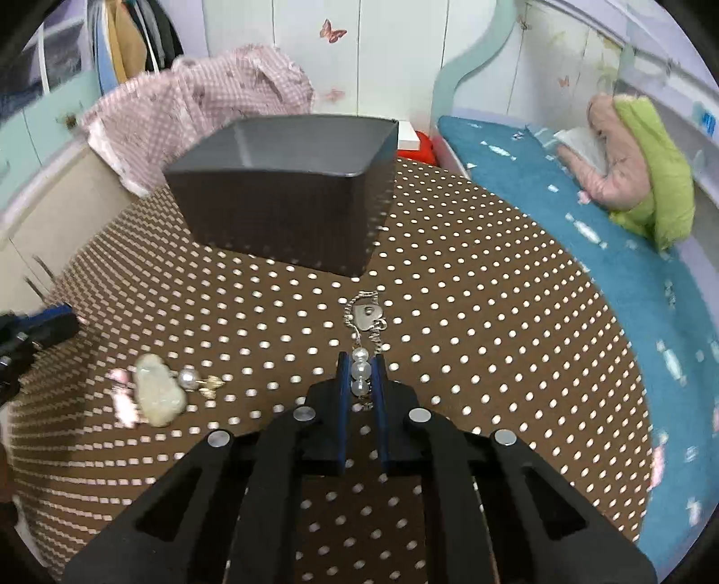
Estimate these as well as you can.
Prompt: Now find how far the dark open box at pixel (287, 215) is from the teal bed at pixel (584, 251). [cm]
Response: 81.8 cm

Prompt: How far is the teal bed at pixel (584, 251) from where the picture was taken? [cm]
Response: 59.1 cm

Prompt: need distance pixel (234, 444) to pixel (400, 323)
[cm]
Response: 10.7 cm

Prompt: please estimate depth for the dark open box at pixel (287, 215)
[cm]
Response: 14.4 cm

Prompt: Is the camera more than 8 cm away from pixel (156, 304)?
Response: yes

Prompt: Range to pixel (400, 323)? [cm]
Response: 14.9 cm

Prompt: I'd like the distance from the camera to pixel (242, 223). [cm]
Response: 16.0 cm

